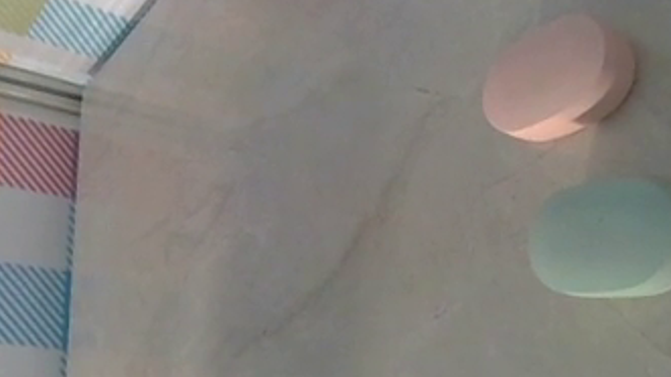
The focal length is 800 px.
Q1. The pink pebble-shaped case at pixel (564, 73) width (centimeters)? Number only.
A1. 5.9

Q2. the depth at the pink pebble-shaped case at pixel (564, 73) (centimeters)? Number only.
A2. 30.1

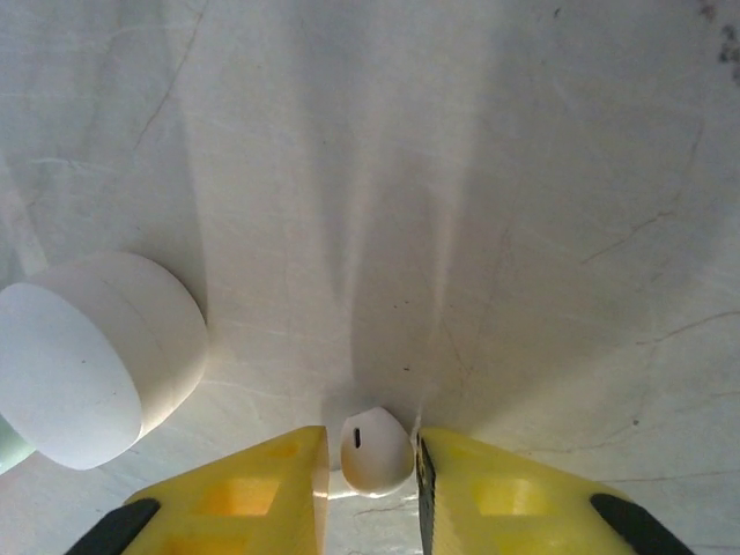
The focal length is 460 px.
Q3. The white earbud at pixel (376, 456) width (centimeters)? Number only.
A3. 1.4

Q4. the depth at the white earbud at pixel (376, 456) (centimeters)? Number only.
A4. 8.6

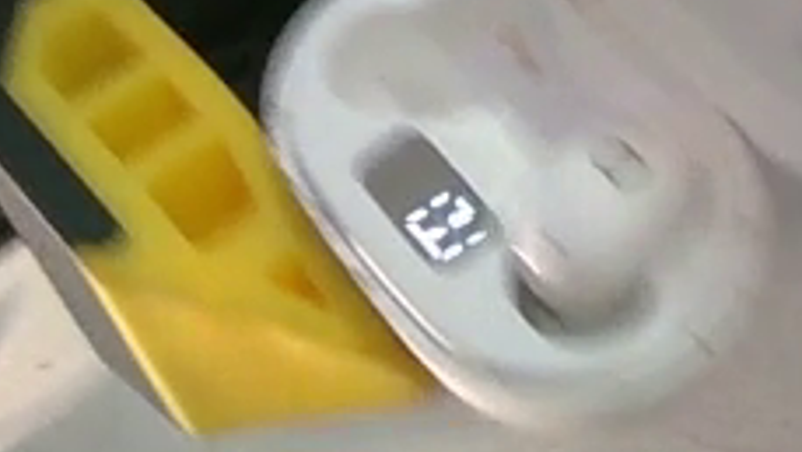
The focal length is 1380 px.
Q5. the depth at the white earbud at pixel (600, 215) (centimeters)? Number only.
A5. 13.2

